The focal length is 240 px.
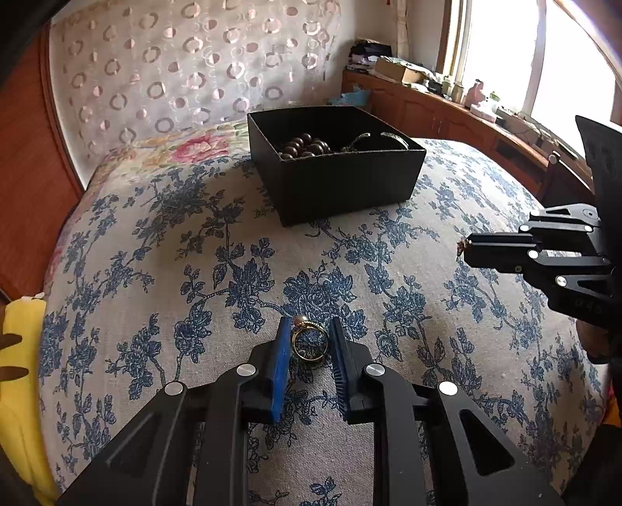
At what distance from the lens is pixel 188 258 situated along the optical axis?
0.521ft

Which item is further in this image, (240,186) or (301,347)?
(240,186)

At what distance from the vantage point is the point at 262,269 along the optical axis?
15.6cm

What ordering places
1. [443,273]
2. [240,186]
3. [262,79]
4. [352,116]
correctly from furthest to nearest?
[262,79], [352,116], [240,186], [443,273]

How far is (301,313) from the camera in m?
0.139

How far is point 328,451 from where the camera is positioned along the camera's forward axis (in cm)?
9.1

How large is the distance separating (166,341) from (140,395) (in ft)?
0.129

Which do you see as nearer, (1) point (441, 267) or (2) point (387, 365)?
(2) point (387, 365)

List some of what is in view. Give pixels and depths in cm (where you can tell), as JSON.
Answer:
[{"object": "gold ring", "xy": [309, 343]}, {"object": "blue-flowered bedspread", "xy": [164, 272], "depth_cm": 15.0}, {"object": "cluttered wooden cabinet", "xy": [447, 113], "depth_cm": 104.9}, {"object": "open black box", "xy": [342, 187], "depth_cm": 16.9}]

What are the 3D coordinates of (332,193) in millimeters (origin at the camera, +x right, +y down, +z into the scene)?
(16, -53, 171)

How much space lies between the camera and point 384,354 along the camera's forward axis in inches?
4.89

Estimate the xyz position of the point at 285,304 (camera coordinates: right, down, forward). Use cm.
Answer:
(-1.5, 2.4, 14.2)

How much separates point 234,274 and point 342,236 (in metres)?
0.084

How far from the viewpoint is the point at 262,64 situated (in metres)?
1.386

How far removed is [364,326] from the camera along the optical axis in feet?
0.444

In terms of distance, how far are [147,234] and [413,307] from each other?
21.7 cm

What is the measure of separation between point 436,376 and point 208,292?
5.91 inches

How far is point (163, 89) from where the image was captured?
1183mm
